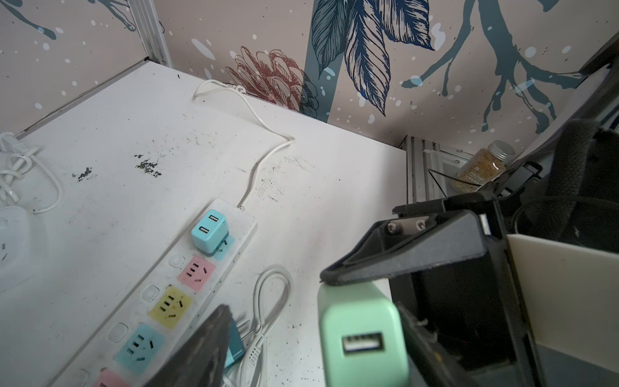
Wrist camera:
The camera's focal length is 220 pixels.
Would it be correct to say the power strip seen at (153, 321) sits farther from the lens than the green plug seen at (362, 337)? Yes
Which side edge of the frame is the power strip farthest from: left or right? Right
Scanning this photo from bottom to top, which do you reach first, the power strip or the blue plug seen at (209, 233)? The power strip
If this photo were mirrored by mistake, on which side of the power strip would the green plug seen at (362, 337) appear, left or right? Left
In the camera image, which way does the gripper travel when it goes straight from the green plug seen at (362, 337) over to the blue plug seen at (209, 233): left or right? Left
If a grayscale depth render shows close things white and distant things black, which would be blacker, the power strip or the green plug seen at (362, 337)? The power strip
